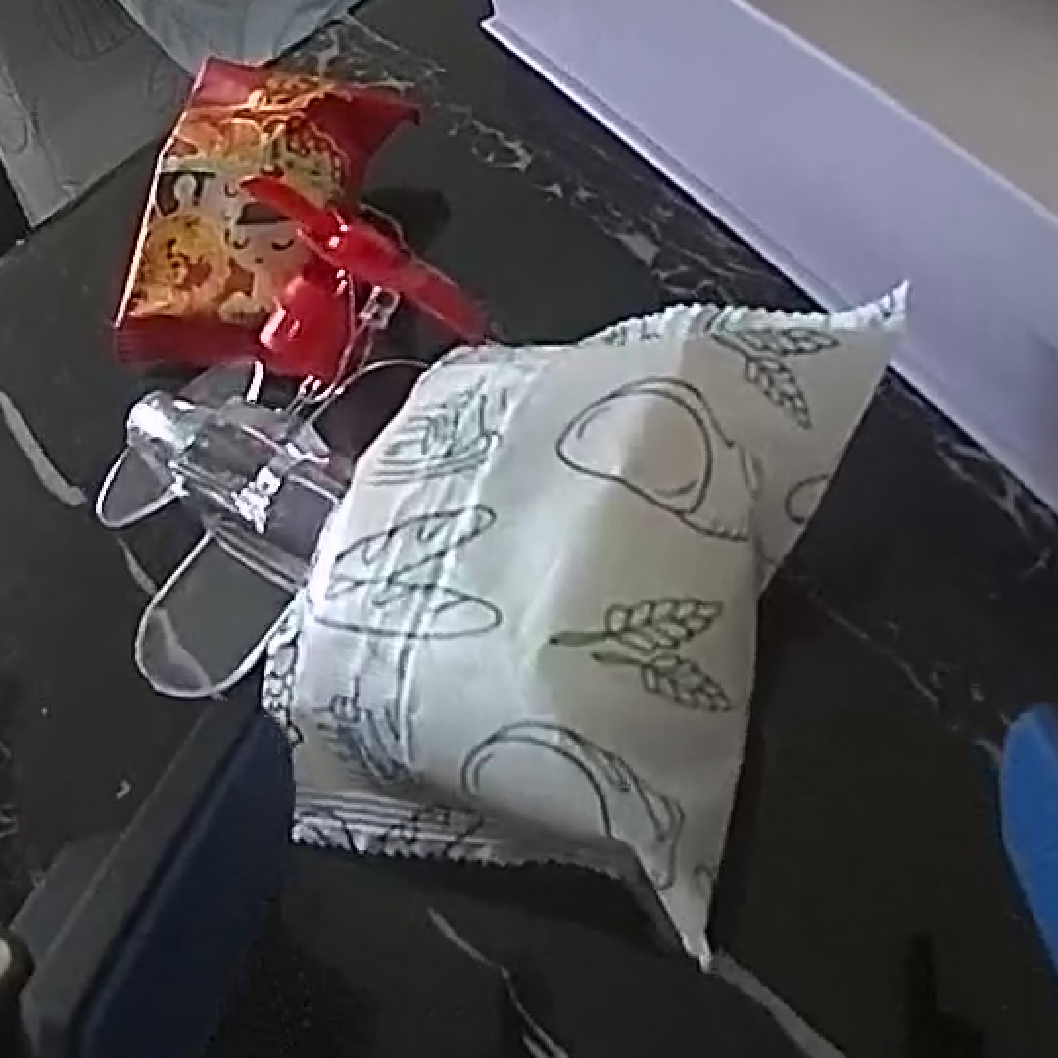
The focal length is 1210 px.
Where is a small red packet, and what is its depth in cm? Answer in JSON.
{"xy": [216, 255], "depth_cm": 23.4}
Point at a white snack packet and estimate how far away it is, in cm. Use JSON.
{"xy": [510, 663], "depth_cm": 14.3}
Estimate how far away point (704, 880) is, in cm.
13.8
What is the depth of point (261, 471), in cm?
19.4
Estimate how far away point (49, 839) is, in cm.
18.2
